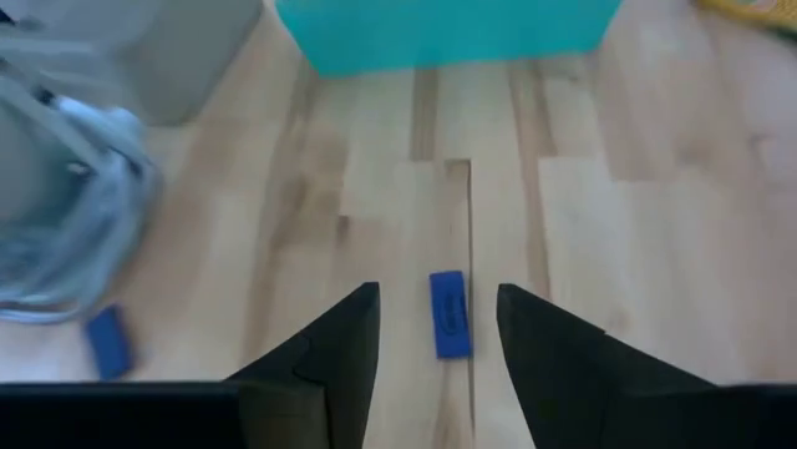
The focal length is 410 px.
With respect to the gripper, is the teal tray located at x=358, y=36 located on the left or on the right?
left
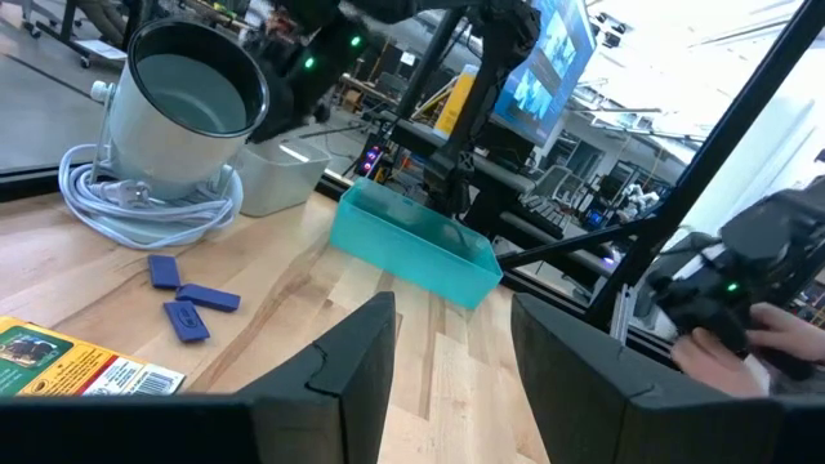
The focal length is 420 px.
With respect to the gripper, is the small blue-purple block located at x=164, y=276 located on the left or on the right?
left
